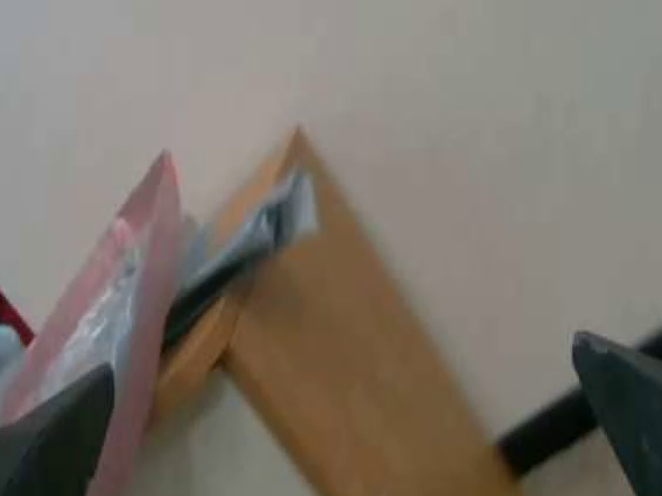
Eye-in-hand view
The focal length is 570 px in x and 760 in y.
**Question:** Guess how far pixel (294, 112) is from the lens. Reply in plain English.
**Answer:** The range from the camera to pixel (294, 112) is 61.9 cm.

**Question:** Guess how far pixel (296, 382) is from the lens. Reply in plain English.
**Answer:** The range from the camera to pixel (296, 382) is 36.8 cm.

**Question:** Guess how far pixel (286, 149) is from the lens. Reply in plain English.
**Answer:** The range from the camera to pixel (286, 149) is 57.2 cm.

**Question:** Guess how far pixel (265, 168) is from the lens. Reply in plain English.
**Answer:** The range from the camera to pixel (265, 168) is 59.8 cm.

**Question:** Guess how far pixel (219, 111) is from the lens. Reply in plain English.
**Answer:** The range from the camera to pixel (219, 111) is 62.5 cm.

